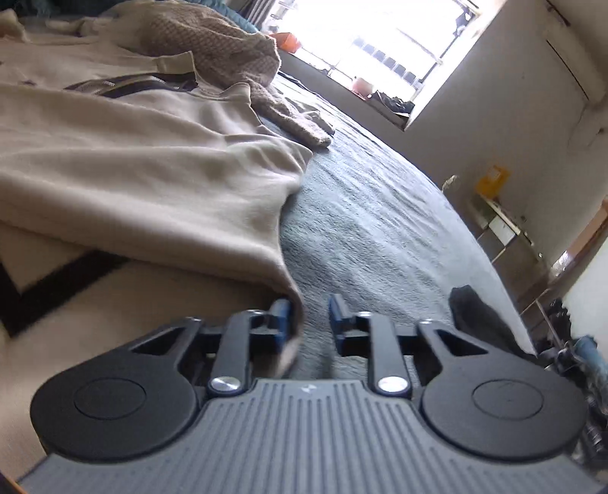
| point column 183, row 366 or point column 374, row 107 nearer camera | point column 183, row 366 |
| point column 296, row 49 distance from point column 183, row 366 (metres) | 2.48 |
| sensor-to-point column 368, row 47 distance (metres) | 2.29 |
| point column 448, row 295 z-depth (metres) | 0.31 |
